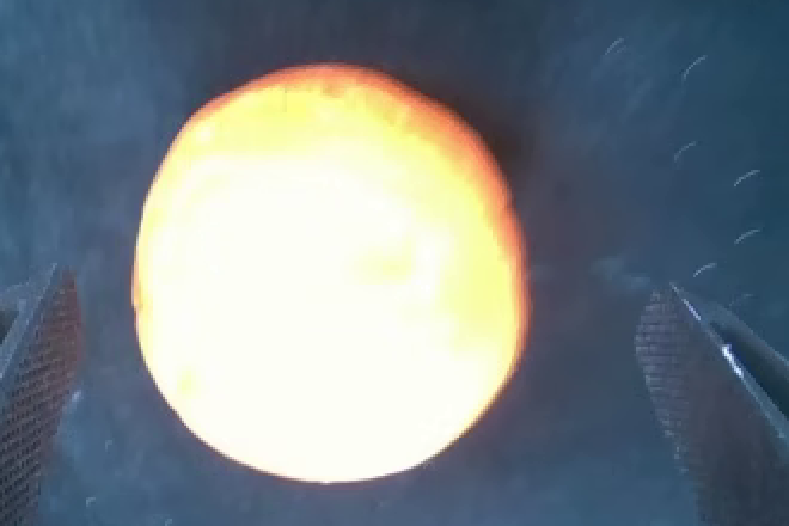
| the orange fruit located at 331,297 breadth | 64 millimeters |
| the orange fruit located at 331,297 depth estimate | 119 millimeters |
